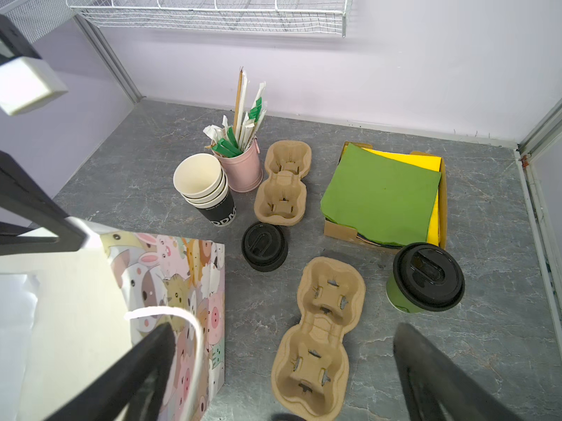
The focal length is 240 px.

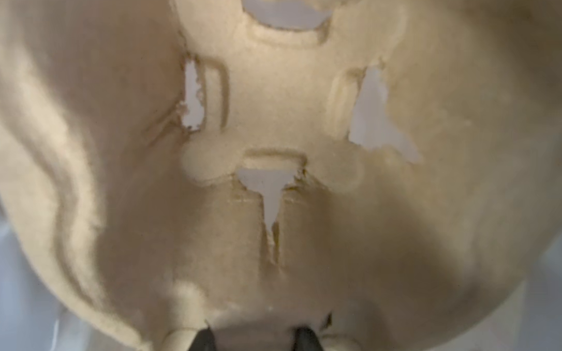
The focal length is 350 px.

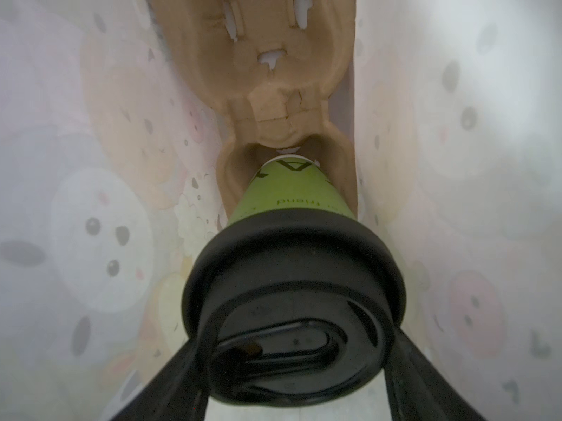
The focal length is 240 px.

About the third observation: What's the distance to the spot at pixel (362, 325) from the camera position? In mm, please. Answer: 73 millimetres
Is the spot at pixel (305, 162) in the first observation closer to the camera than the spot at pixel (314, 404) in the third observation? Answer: No
